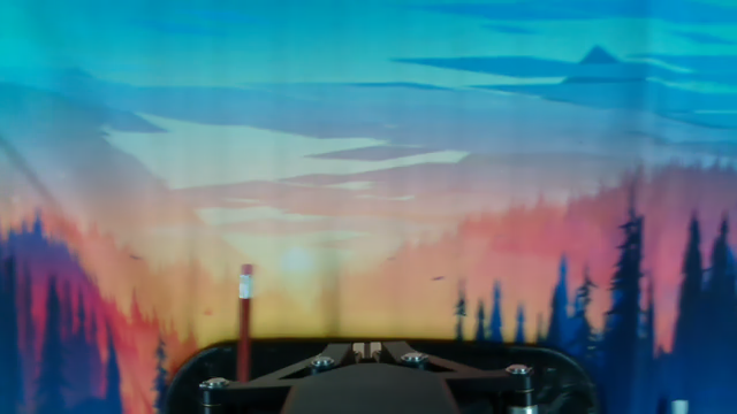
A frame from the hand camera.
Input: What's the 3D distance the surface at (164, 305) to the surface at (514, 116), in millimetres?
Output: about 272 mm
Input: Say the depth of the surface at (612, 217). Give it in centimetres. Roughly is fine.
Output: about 35 cm
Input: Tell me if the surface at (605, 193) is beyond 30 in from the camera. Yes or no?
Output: no
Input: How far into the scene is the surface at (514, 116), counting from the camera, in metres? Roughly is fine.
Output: about 0.35 m
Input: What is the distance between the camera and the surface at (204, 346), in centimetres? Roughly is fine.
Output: about 36 cm
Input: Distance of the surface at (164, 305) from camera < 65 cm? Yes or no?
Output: yes
